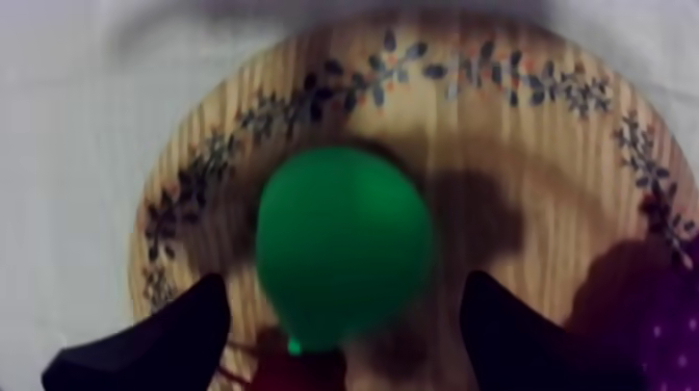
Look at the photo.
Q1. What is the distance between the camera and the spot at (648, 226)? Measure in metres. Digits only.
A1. 0.151

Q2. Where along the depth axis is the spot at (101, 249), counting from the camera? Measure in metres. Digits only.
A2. 0.183

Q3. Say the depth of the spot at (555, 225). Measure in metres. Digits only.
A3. 0.160

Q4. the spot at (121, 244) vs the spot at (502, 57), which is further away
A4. spot at (121, 244)

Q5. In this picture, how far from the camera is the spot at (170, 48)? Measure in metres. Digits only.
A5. 0.154

